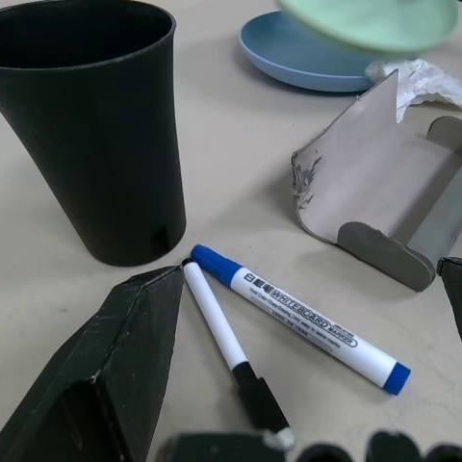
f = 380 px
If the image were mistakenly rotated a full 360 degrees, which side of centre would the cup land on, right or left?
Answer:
left
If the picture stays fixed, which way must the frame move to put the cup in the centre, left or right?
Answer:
left
